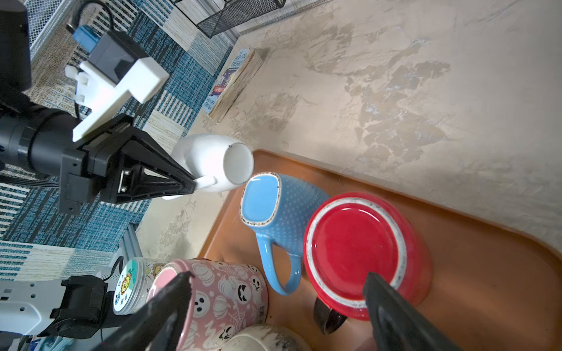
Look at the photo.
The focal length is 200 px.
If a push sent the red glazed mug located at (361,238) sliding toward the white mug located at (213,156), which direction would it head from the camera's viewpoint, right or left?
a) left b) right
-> a)
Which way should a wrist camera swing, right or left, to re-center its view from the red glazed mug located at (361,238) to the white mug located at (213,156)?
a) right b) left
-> b)
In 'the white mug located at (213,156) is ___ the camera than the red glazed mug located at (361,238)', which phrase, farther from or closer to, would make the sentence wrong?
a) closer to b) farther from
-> a)
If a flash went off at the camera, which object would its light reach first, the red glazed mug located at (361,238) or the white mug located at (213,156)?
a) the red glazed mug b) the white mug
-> a)
